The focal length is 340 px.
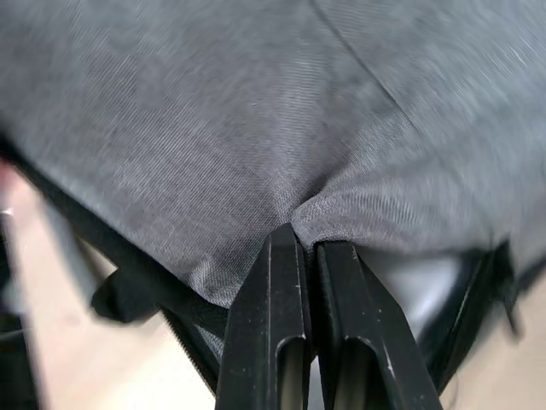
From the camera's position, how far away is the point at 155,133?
9.3 cm

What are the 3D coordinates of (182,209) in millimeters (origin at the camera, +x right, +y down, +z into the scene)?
(-25, 1, 97)

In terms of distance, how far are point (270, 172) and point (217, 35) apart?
1.61 inches

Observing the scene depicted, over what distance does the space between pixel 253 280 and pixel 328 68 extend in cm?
6.4

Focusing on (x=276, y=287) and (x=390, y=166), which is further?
(x=390, y=166)

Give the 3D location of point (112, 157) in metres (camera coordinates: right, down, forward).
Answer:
(-0.045, -0.014, 0.094)

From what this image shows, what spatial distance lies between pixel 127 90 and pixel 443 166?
0.287 ft

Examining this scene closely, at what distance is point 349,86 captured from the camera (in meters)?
0.095

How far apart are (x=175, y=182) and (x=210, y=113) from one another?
22 mm

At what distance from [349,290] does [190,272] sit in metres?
0.052

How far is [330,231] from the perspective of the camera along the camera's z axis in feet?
0.262

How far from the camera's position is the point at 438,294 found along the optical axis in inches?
3.91

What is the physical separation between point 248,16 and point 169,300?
8.5cm

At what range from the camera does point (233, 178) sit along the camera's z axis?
0.097 metres

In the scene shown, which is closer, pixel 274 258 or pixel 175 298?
pixel 274 258

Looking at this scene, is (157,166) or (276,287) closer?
(276,287)

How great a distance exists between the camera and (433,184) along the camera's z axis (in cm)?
8.7

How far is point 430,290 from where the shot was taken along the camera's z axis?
0.098 meters

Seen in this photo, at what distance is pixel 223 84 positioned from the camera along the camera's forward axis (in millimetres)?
94

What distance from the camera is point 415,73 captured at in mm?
90

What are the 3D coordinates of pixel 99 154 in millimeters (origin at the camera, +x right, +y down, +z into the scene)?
(-48, -15, 94)
